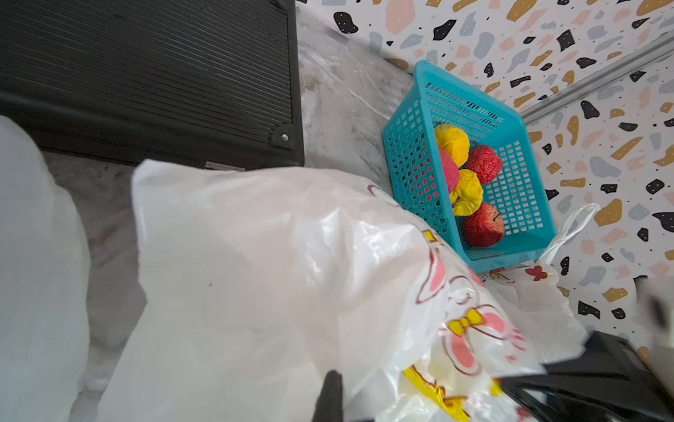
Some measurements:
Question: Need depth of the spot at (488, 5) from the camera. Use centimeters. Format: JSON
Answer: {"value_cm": 46}

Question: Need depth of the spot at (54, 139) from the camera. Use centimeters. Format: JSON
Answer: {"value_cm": 20}

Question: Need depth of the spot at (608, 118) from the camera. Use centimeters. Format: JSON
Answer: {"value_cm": 63}

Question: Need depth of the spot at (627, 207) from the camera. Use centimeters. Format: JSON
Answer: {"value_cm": 59}

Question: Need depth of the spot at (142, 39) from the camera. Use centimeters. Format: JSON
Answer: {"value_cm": 22}

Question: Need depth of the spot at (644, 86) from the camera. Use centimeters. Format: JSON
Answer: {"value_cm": 59}

